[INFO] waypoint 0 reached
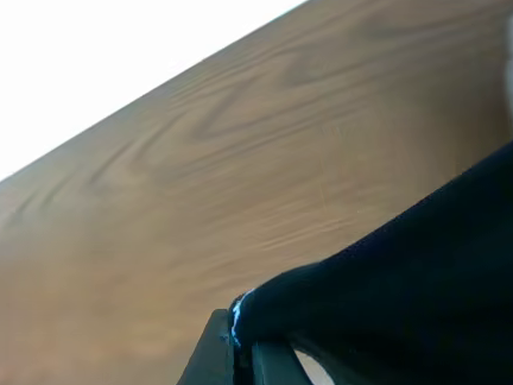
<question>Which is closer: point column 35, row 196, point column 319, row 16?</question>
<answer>Point column 319, row 16.</answer>
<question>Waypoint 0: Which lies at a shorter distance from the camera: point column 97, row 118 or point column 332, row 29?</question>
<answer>Point column 332, row 29.</answer>
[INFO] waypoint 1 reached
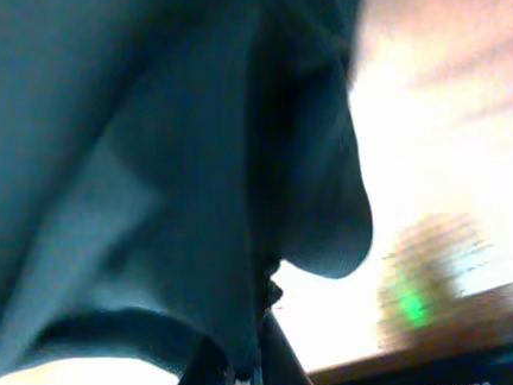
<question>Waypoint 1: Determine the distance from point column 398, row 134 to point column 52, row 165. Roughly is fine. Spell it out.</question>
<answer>Fifteen centimetres.</answer>
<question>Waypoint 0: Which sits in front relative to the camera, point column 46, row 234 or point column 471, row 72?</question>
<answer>Point column 471, row 72.</answer>
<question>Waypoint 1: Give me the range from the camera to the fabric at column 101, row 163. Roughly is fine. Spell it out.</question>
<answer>Seventeen centimetres.</answer>
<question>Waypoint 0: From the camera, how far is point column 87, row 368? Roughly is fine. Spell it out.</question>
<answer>Forty-nine centimetres.</answer>
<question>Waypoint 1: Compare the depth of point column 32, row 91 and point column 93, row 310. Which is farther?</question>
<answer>Point column 93, row 310.</answer>
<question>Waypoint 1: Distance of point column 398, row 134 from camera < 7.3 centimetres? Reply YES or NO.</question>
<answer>NO.</answer>
